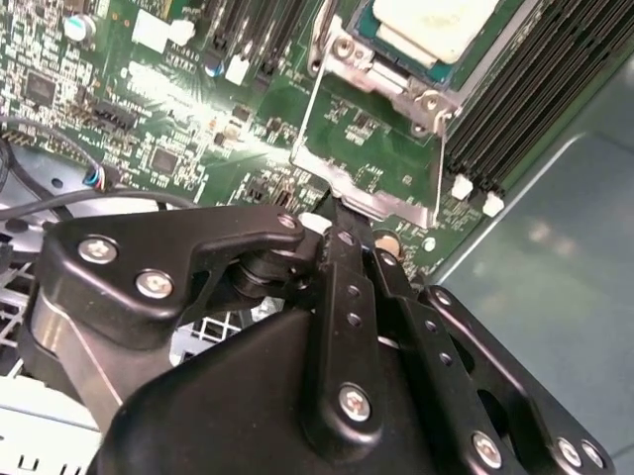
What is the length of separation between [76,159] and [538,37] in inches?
8.55

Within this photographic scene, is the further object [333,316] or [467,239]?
[467,239]

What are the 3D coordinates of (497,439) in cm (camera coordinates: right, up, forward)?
(3.3, -3.6, 6.9)

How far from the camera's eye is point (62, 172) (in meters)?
0.204

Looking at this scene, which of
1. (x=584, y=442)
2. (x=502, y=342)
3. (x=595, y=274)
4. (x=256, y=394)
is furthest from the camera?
(x=502, y=342)

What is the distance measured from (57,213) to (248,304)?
0.455ft

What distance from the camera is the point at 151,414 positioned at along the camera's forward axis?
0.053 meters

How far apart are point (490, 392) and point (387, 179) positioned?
123mm

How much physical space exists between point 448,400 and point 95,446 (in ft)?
0.593

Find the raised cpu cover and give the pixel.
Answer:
(388, 201)

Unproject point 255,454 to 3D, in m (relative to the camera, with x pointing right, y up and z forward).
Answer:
(-0.008, -0.031, 0.054)

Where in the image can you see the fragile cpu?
(431, 20)

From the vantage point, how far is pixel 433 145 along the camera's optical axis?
0.628 feet

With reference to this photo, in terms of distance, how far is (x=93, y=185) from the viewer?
0.583ft

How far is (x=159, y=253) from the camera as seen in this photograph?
0.253 ft

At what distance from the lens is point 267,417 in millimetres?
60

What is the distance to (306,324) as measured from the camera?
8.4 centimetres

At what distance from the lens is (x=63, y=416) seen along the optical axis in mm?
171

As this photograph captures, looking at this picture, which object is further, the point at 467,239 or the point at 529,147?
the point at 467,239
